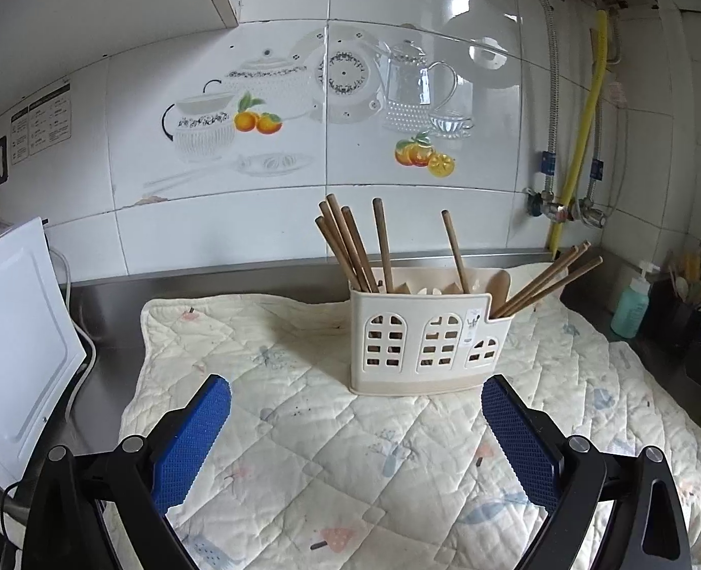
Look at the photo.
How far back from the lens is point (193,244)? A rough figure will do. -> about 42 cm
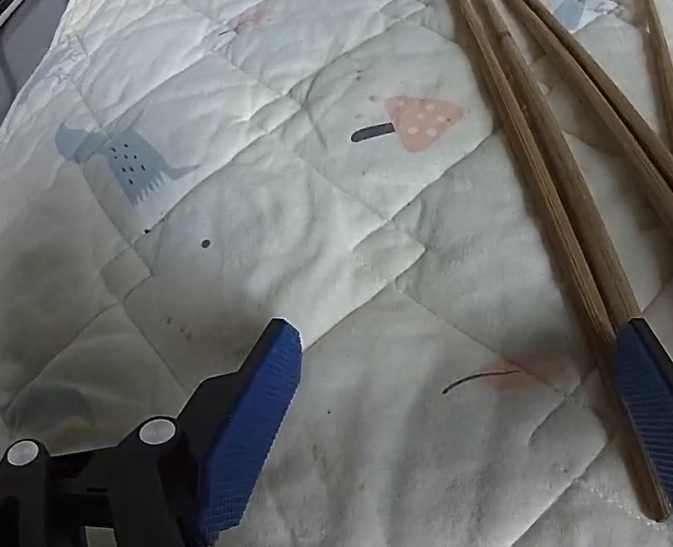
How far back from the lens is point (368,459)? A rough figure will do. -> about 12 cm
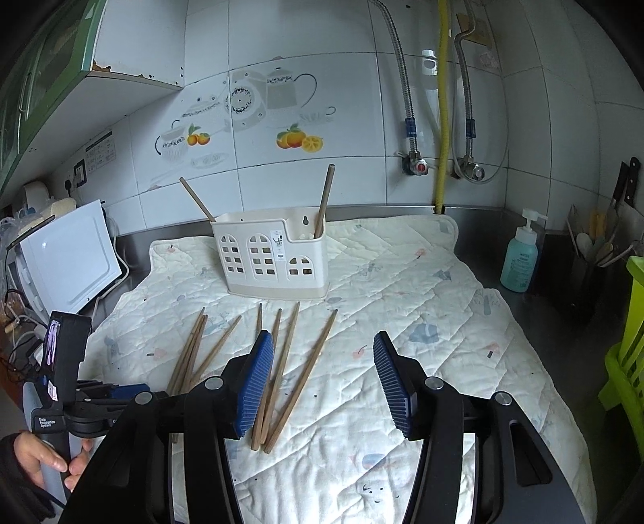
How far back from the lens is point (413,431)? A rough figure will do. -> about 6 cm
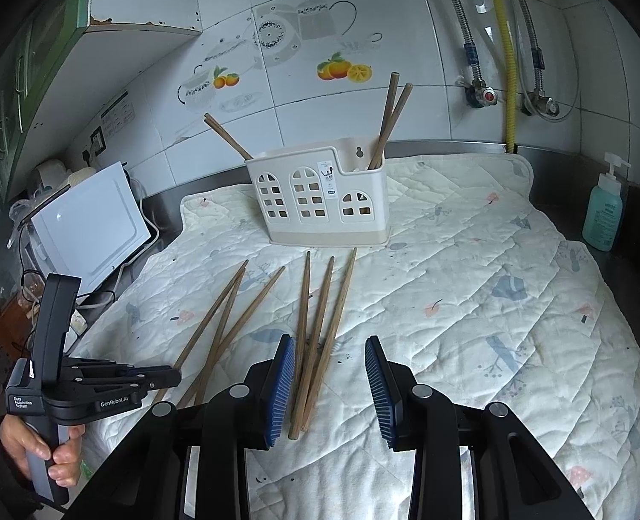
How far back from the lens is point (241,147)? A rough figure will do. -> about 34 cm
